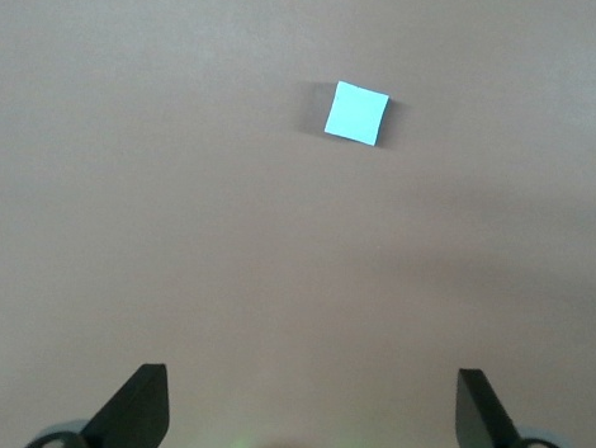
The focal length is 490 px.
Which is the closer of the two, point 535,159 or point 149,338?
point 535,159

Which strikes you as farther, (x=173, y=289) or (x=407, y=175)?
(x=173, y=289)

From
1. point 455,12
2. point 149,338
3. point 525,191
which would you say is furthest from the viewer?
point 149,338

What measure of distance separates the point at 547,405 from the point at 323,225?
41.2 cm

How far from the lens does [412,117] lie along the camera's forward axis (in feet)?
1.98

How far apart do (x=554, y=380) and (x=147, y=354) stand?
1.891 feet

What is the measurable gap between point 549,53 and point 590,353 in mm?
409

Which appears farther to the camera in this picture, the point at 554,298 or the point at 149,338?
the point at 149,338

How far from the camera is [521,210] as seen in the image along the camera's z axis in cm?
61.5

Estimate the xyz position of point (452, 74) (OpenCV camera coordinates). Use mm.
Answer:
(190, -185, 587)

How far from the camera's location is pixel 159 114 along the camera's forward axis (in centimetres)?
63.9

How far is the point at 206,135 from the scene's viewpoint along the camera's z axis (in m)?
0.64

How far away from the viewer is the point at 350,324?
26.67 inches

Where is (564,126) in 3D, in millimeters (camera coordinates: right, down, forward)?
(336, -123, 586)

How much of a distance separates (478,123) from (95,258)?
0.54m

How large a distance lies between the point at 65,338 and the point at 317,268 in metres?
0.38

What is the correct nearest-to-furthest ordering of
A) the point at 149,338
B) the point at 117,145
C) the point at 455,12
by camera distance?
the point at 455,12, the point at 117,145, the point at 149,338

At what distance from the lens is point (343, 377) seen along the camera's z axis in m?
0.70

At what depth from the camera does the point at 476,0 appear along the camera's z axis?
0.56 metres

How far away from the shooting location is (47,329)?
728 mm

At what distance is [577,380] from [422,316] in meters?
0.24

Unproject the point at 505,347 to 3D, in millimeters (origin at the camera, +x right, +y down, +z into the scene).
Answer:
(287, 171, 661)

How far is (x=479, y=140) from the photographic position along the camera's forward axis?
0.60m
